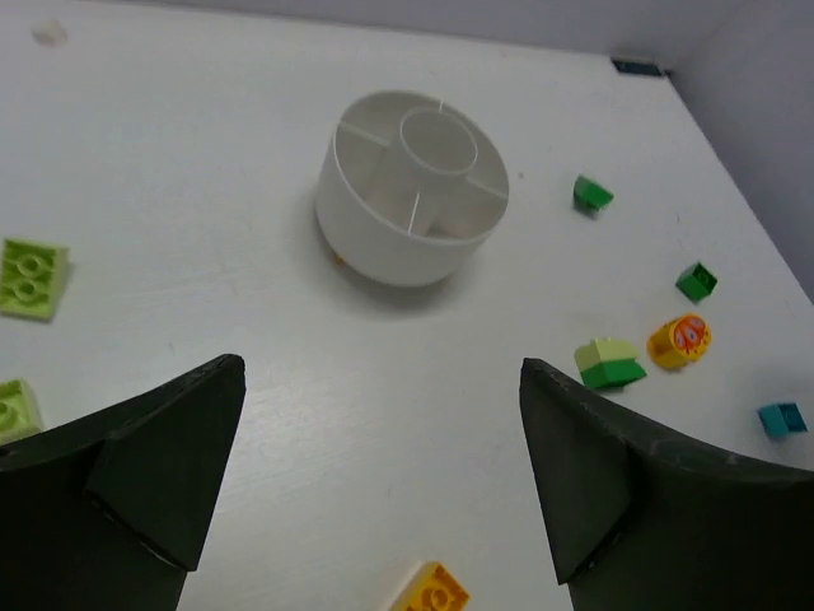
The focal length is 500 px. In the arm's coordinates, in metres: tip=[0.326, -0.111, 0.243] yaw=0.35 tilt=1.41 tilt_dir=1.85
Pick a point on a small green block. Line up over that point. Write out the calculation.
Small green block: at (34, 267)
Where the gripper would land: (269, 489)
Offset right in the picture: about -0.178 m
Offset up in the picture: about 0.131 m
Picture right, in the arm's axes = (cos(yaw), sin(yaw)) = (cos(0.35), sin(0.35)) = (0.939, 0.343)
Picture up, in the arm's axes = (-sin(yaw), cos(yaw)) = (-0.343, 0.939)
Move = offset right * picture right + offset up * picture up = -0.178 * (0.939, 0.343) + 0.131 * (-0.343, 0.939) = (-0.212, 0.062) m
New position = tip + move = (0.326, -0.111) + (-0.212, 0.062) = (0.114, -0.049) m
Distance to move = sqrt((-0.212)^2 + 0.062^2) = 0.221 m
Lined up already (within 0.02 m)? 0.221 >= 0.02, so no
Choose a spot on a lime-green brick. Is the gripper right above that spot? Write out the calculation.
Lime-green brick: at (20, 420)
Where the gripper would land: (269, 489)
Offset right in the picture: about -0.156 m
Offset up in the picture: about 0.029 m
Picture right, in the arm's axes = (cos(yaw), sin(yaw)) = (cos(0.35), sin(0.35)) = (0.939, 0.343)
Picture up, in the arm's axes = (-sin(yaw), cos(yaw)) = (-0.343, 0.939)
Move = offset right * picture right + offset up * picture up = -0.156 * (0.939, 0.343) + 0.029 * (-0.343, 0.939) = (-0.156, -0.026) m
New position = tip + move = (0.326, -0.111) + (-0.156, -0.026) = (0.170, -0.137) m
Distance to move = sqrt((-0.156)^2 + (-0.026)^2) = 0.158 m
Lined up (within 0.02 m)? 0.158 >= 0.02, so no
